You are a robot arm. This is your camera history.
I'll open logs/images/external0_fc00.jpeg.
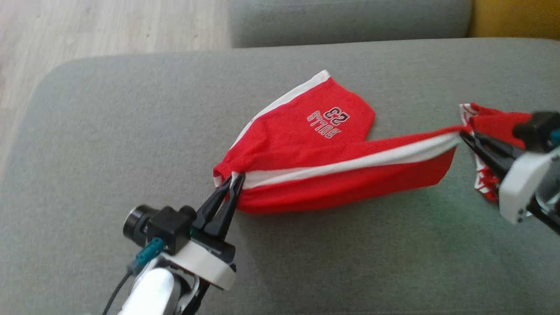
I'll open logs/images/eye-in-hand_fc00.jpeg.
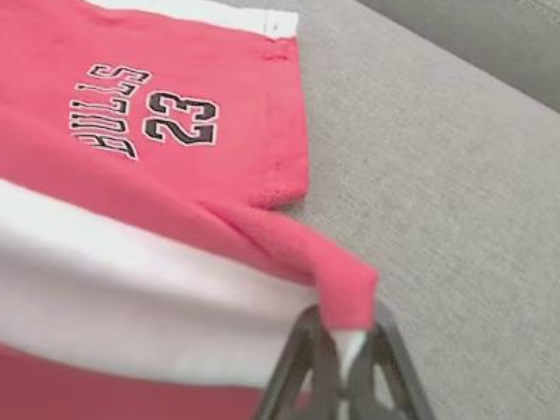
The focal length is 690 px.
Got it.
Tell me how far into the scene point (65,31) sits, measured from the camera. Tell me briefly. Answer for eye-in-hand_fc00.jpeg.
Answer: The image puts point (65,31) at a depth of 34.0cm.
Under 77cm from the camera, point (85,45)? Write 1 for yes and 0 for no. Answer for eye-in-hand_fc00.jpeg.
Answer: 1
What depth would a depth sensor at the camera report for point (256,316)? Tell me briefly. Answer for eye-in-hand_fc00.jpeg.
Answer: Measured from the camera, point (256,316) is 10.9cm away.
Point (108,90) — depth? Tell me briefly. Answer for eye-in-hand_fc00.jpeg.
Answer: The image puts point (108,90) at a depth of 31.8cm.
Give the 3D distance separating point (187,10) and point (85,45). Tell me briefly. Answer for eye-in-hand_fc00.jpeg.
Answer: Between point (187,10) and point (85,45), the distance is 5.9cm.
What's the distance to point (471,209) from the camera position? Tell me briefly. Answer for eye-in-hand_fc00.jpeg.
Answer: Point (471,209) sits 31.6cm from the camera.
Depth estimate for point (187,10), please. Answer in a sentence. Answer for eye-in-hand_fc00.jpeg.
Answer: Seen from the camera, point (187,10) lies at a depth of 36.9cm.
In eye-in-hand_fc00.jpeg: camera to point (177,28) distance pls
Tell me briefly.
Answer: The distance between the lens and point (177,28) is 35.8cm.
